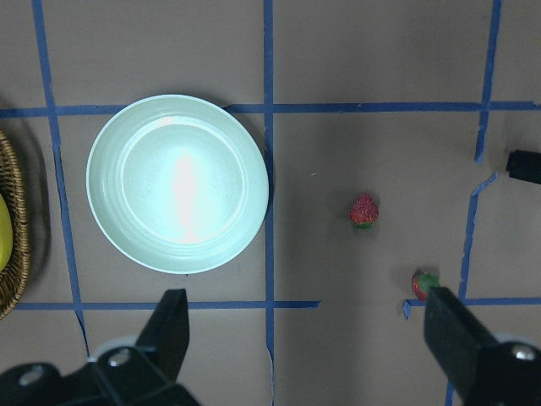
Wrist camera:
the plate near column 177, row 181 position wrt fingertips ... 13.0 centimetres left, then 0.1 centimetres up, then 29.1 centimetres forward.
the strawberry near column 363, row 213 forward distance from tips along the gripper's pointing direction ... 27.9 centimetres.
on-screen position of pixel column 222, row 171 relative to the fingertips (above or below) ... Above.
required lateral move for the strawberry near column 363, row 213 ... Right.
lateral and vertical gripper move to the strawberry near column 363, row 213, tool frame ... 7.8 centimetres right, then 3.2 centimetres down.
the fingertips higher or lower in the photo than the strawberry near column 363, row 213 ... Lower.
